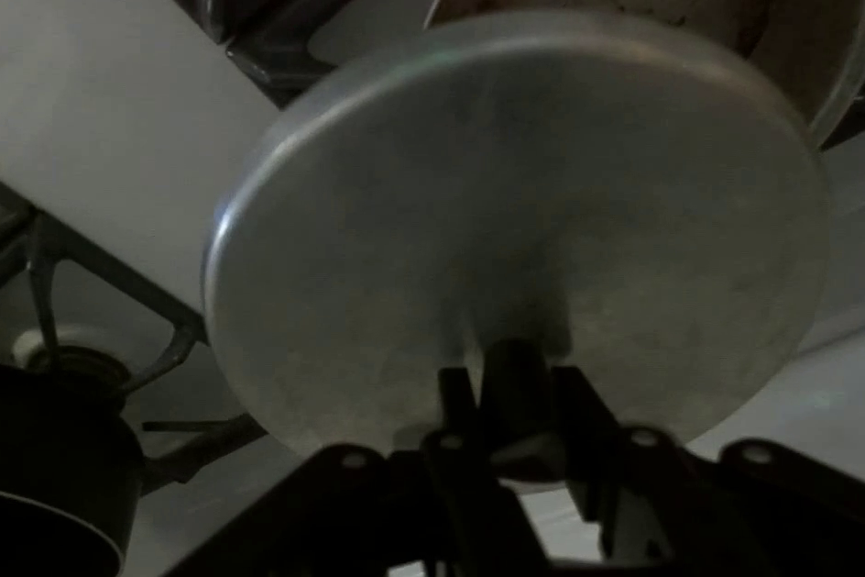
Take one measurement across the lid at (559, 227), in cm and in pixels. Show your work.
Actual size ≈ 13.5 cm
Edge pixels: (210, 240), (828, 217)
Size in the image = sqrt((828 - 210)^2 + (240 - 217)^2) = 618 px
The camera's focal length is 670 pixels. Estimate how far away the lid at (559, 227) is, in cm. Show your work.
Depth = focal length * actual size / size in the image = 670 * 13.5 / 618 = 14.6 cm
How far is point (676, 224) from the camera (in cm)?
14.4
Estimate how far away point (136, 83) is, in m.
0.309
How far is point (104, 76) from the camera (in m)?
0.305
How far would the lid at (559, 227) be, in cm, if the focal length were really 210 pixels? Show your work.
Depth = focal length * actual size / size in the image = 210 * 13.5 / 618 = 4.6 cm
